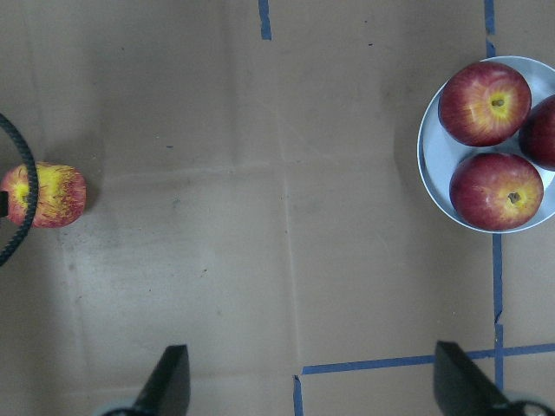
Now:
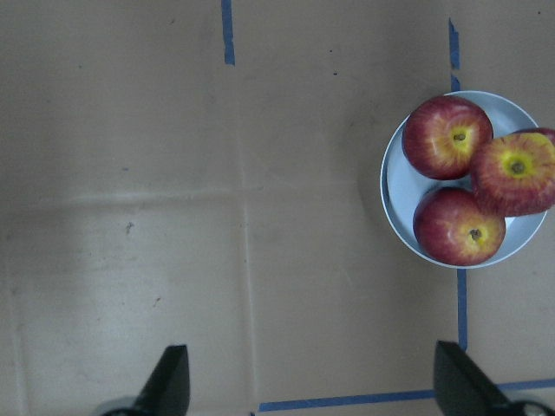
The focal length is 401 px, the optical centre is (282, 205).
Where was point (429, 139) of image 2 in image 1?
[468, 106]
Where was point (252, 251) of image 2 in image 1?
[293, 222]
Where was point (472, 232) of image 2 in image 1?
[510, 196]
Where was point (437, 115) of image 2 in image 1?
[476, 82]
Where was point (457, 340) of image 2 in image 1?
[492, 303]
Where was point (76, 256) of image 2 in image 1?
[127, 232]
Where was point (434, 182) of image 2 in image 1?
[469, 149]
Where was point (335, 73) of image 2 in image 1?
[370, 43]
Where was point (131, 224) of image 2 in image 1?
[177, 199]
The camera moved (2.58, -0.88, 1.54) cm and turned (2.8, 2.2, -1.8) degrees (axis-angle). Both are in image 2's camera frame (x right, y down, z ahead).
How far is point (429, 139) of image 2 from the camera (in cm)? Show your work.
In image 1: (468, 106)
Lens distortion: small
Without the rotation = (468, 106) rotated by (-2.8, -2.2, 1.8) degrees = (450, 134)
Parallax in x = 450 - 429 = 21 px
Pixels from centre = 450 - 282 = 168 px
Depth = (focal length * move right - pixels from centre * move ahead) / parallax = (401 * 2.58 - 168 * 1.54) / 21 = (1034.58 - 258.72) / 21 = 775.86 / 21 = 36.9 cm
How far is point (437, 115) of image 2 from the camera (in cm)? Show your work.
In image 1: (476, 82)
Lens distortion: small
Without the rotation = (476, 82) rotated by (-2.8, -2.2, 1.8) degrees = (458, 111)
Parallax in x = 458 - 437 = 21 px
Pixels from centre = 458 - 282 = 176 px
Depth = (focal length * move right - pixels from centre * move ahead) / parallax = (401 * 2.58 - 176 * 1.54) / 21 = (1034.58 - 271.04) / 21 = 763.54 / 21 = 36.4 cm
